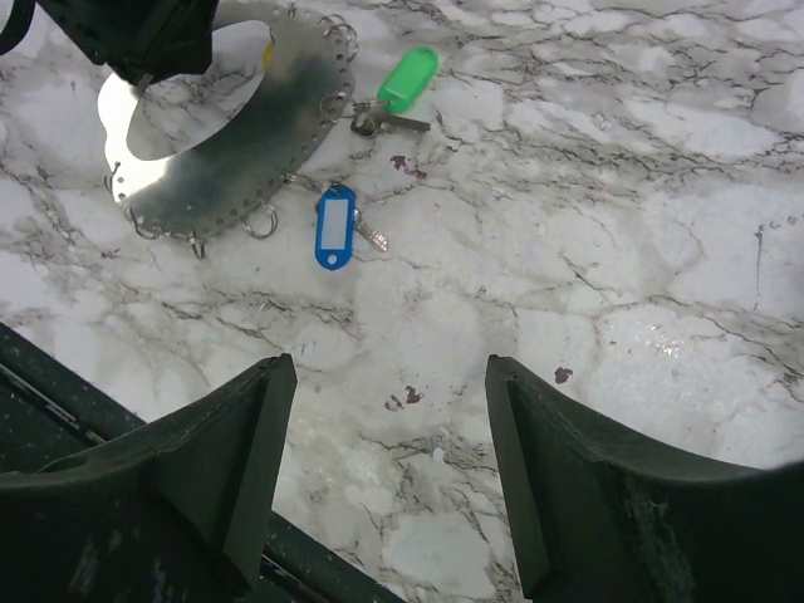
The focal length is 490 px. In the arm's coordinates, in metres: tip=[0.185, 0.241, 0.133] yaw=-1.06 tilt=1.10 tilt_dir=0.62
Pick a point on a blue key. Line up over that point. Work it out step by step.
Blue key: pixel (336, 204)
Going straight down, the gripper lands at: (441, 388)
Gap right in the picture ≈ -0.058 m
Gap up in the picture ≈ 0.108 m
Picture right, in the arm's axes = (cos(yaw), sin(yaw)) = (cos(-1.06), sin(-1.06)) = (0.489, -0.872)
Picture up, in the arm's axes = (-sin(yaw), cos(yaw)) = (0.872, 0.489)
Move = gap right × picture right + gap up × picture up = -0.058 × (0.489, -0.872) + 0.108 × (0.872, 0.489) = (0.066, 0.103) m
New position = tip + move = (0.185, 0.241) + (0.066, 0.103) = (0.251, 0.344) m
Distance to move = √(0.066² + 0.103²) = 0.122 m
Lined up before the move (within 0.02 m)? 0.122 ≥ 0.02, so no
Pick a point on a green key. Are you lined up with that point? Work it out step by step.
Green key: pixel (415, 72)
Going straight down, the gripper lands at: (441, 388)
Gap right in the picture ≈ -0.009 m
Gap up in the picture ≈ 0.185 m
Picture right, in the arm's axes = (cos(yaw), sin(yaw)) = (cos(-1.06), sin(-1.06)) = (0.489, -0.872)
Picture up, in the arm's axes = (-sin(yaw), cos(yaw)) = (0.872, 0.489)
Move = gap right × picture right + gap up × picture up = -0.009 × (0.489, -0.872) + 0.185 × (0.872, 0.489) = (0.157, 0.098) m
New position = tip + move = (0.185, 0.241) + (0.157, 0.098) = (0.342, 0.339) m
Distance to move = √(0.157² + 0.098²) = 0.185 m
Lined up (within 0.02 m)? 0.185 ≥ 0.02, so no
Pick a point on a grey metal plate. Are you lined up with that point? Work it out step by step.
Grey metal plate: pixel (191, 194)
Going straight down, the gripper lands at: (441, 388)
Gap right in the picture ≈ -0.157 m
Gap up in the picture ≈ 0.126 m
Picture right, in the arm's axes = (cos(yaw), sin(yaw)) = (cos(-1.06), sin(-1.06)) = (0.489, -0.872)
Picture up, in the arm's axes = (-sin(yaw), cos(yaw)) = (0.872, 0.489)
Move = gap right × picture right + gap up × picture up = -0.157 × (0.489, -0.872) + 0.126 × (0.872, 0.489) = (0.033, 0.199) m
New position = tip + move = (0.185, 0.241) + (0.033, 0.199) = (0.218, 0.440) m
Distance to move = √(0.033² + 0.199²) = 0.202 m
Lined up (within 0.02 m)? 0.202 ≥ 0.02, so no
